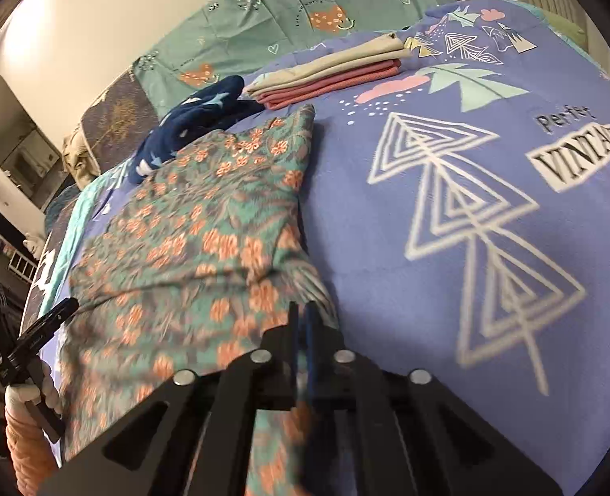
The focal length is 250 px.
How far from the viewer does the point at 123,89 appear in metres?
0.787

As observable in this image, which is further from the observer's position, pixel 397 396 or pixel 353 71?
pixel 353 71

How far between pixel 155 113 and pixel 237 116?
819mm

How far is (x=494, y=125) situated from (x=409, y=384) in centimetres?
18.1

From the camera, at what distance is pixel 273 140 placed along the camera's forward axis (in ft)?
0.727

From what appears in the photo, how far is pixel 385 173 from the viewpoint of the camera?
15.4 centimetres

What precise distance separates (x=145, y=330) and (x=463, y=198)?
247mm

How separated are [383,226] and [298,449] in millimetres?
125

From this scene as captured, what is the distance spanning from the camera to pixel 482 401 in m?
0.070

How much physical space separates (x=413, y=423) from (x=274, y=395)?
0.044 metres

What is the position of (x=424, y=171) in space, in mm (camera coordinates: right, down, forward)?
(77, -49, 140)

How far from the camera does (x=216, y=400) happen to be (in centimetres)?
5.6

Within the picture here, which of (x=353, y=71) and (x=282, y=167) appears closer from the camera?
(x=282, y=167)

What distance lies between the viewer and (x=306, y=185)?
0.592 ft

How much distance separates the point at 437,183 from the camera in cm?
13.2

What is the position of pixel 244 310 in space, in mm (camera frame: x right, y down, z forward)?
(-36, 37, 140)

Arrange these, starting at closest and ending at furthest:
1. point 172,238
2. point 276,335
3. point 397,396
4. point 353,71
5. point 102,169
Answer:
point 397,396, point 276,335, point 172,238, point 353,71, point 102,169

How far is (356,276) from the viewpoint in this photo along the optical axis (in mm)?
129

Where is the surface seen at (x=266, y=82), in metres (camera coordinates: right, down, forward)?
(-0.051, -0.227, 0.282)

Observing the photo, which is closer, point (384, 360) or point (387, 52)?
point (384, 360)

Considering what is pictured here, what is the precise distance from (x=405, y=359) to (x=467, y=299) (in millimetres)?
41

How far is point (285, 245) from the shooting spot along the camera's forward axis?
13.5cm

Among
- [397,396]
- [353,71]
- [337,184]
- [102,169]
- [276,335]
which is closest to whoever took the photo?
[397,396]
